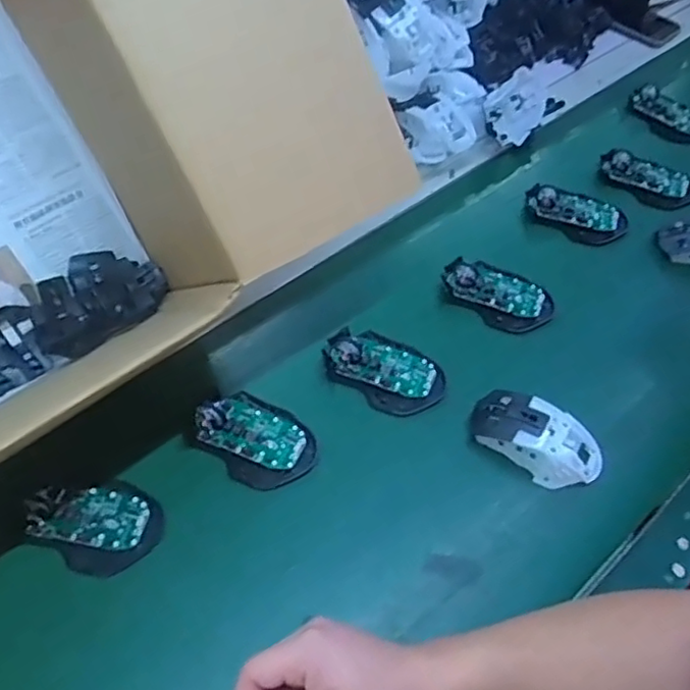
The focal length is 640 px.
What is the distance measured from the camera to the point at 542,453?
1.748ft

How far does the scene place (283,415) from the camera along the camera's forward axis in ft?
1.894

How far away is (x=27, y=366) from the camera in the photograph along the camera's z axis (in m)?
0.580

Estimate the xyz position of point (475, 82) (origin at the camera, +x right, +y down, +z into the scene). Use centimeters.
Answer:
(16.3, -32.6, 80.8)

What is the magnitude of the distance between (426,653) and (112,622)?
0.768ft

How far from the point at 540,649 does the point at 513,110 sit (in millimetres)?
638

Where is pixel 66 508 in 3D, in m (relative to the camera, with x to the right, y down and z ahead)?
(-0.223, 0.131, 0.522)

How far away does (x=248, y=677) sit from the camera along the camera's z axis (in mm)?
400

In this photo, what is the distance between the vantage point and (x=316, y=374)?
1.977ft

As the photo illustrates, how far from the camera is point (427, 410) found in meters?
0.583

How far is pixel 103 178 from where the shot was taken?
0.612m

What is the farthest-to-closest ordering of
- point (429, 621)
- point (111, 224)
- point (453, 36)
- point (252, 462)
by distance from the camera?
point (453, 36) > point (111, 224) > point (252, 462) > point (429, 621)

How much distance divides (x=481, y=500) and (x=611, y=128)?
603 mm

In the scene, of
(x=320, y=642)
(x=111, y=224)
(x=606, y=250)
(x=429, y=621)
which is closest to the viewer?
(x=320, y=642)

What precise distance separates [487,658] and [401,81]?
601mm

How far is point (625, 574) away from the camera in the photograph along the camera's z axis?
19.76 inches

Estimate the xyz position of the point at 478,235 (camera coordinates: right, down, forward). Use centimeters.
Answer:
(16.8, -13.6, 80.7)

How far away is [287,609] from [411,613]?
9.3 centimetres

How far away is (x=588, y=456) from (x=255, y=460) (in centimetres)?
28.5

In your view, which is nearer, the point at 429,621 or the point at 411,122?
the point at 429,621

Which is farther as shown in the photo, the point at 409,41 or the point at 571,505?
the point at 409,41

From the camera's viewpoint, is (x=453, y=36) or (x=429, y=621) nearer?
(x=429, y=621)

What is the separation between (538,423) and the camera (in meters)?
0.541
